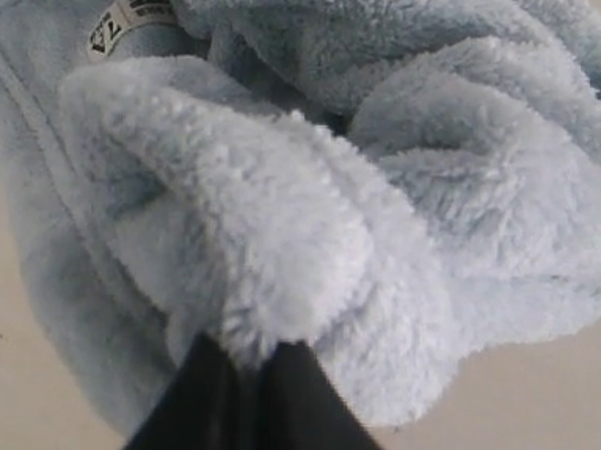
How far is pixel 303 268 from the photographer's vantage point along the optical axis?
11.8 centimetres

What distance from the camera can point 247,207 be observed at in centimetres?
12.2

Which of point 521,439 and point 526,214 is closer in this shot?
point 526,214

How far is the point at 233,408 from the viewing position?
9.6 cm

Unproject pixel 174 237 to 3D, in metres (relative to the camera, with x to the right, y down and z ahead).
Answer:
(-0.022, 0.002, 0.133)

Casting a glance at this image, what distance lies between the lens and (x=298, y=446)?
0.274ft

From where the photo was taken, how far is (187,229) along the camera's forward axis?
0.131m

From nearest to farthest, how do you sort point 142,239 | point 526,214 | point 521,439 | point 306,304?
point 306,304
point 142,239
point 526,214
point 521,439

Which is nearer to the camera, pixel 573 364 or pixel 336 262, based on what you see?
pixel 336 262

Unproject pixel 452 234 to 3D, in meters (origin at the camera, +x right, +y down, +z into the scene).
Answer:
(0.032, 0.002, 0.164)

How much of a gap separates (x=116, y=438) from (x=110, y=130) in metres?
0.169

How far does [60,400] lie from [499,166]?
19.0 centimetres

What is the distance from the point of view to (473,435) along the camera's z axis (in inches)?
10.61

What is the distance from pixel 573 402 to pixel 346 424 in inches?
7.96

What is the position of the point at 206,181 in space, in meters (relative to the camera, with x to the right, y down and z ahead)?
(-0.015, -0.007, 0.125)

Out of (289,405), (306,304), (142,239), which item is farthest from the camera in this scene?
(142,239)

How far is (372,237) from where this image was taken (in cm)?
13.0

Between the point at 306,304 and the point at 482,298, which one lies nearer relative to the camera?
the point at 306,304

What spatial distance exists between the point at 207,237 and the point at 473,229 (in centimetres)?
6.5

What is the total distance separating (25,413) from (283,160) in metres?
0.199

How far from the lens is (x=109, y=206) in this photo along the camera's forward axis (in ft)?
0.506

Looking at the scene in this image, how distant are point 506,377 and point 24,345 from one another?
0.567 feet

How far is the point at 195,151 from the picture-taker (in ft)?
0.423
